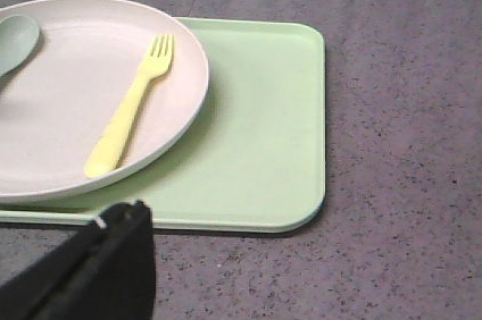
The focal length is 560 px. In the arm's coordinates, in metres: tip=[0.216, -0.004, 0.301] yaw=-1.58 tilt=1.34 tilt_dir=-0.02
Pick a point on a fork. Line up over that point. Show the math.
Fork: at (104, 158)
Going straight down, the gripper lands: below the picture
Gap right in the picture ~ -0.151 m
Gap up in the picture ~ 0.231 m
Picture right, in the arm's axes = (cos(yaw), sin(yaw)) = (cos(-1.58), sin(-1.58)) = (-0.009, -1.000)
Picture up, in the arm's axes = (-sin(yaw), cos(yaw)) = (1.000, -0.009)
Move = gap right * picture right + gap up * picture up = -0.151 * (-0.009, -1.000) + 0.231 * (1.000, -0.009) = (0.232, 0.149) m
New position = tip + move = (0.216, -0.004) + (0.232, 0.149) = (0.448, 0.145) m
Distance to move = sqrt(0.232**2 + 0.149**2) = 0.276 m
Lined up before the move (within 0.02 m)? 0.276 >= 0.02, so no
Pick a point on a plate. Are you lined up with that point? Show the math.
Plate: at (43, 121)
Going straight down, the gripper lands: below the picture
Gap right in the picture ~ -0.211 m
Gap up in the picture ~ 0.273 m
Picture right, in the arm's axes = (cos(yaw), sin(yaw)) = (cos(-1.58), sin(-1.58)) = (-0.009, -1.000)
Picture up, in the arm's axes = (-sin(yaw), cos(yaw)) = (1.000, -0.009)
Move = gap right * picture right + gap up * picture up = -0.211 * (-0.009, -1.000) + 0.273 * (1.000, -0.009) = (0.275, 0.209) m
New position = tip + move = (0.216, -0.004) + (0.275, 0.209) = (0.491, 0.205) m
Distance to move = sqrt(0.275**2 + 0.209**2) = 0.345 m
Lined up (within 0.02 m)? 0.345 >= 0.02, so no
